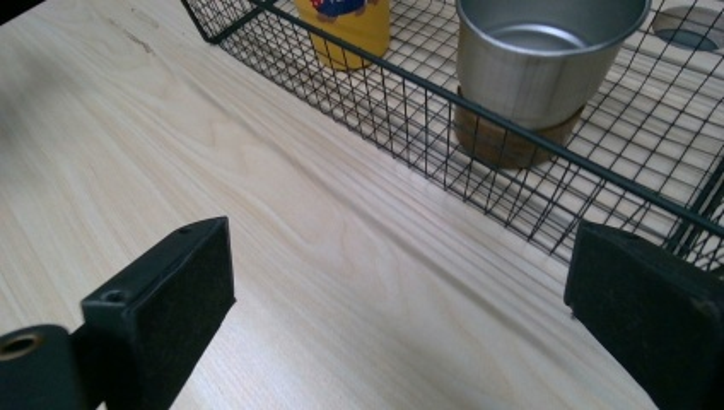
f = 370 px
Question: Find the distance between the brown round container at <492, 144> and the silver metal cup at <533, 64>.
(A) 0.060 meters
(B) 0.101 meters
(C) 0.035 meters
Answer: (A)

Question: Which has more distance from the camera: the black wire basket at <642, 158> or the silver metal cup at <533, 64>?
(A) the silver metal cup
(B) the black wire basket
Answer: (B)

